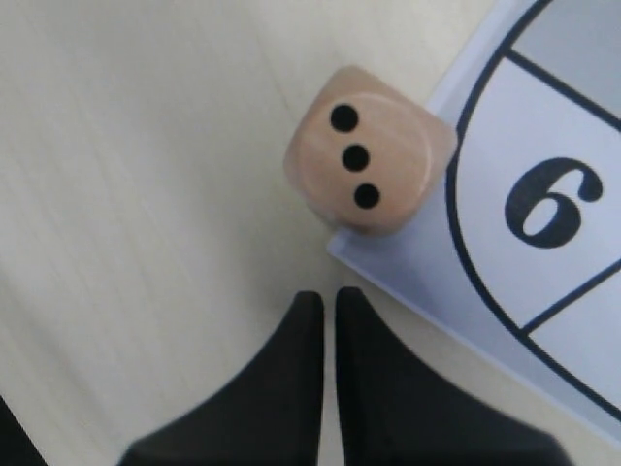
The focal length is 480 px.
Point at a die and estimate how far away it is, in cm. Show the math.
Pixel: (371, 149)
Opposite edges: (324, 219), (404, 97)
Span in pixels = √((404 - 324)² + (219 - 97)²) = 146 px
True span ≈ 3.0 cm
Distance from the camera = focal length × true span / span in pixels = 480 × 3.0 / 146 = 9.9 cm
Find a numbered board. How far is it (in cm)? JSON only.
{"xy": [543, 321], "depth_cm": 12.7}
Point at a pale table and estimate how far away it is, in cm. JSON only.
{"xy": [147, 146], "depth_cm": 13.3}
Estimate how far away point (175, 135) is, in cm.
13.1
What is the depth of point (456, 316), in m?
0.131
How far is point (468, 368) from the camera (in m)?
0.133
